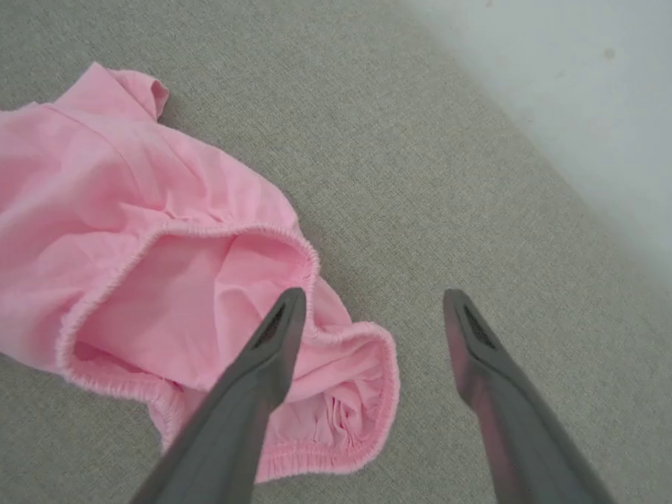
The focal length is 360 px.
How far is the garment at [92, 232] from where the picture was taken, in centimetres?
Roughly 17.4 cm.
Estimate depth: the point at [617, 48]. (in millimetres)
290 mm from the camera.
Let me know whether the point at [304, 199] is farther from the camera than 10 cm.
yes
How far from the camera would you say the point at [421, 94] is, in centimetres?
I'd estimate 29.1 cm.
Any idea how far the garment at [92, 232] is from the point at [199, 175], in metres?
~0.053 m
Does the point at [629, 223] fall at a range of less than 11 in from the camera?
no
